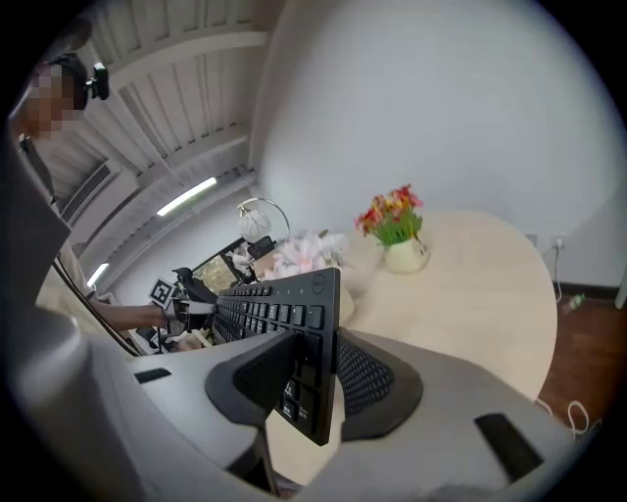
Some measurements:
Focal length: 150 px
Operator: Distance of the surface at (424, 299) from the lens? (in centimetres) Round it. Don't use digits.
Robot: Twenty-three centimetres
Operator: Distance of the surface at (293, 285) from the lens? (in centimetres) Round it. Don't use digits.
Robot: Twelve centimetres
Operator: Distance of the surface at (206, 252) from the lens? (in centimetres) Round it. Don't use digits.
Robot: Three hundred twenty-five centimetres
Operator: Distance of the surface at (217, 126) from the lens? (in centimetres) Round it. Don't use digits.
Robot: One hundred sixty-two centimetres
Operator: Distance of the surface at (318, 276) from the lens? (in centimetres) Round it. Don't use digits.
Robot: Eleven centimetres
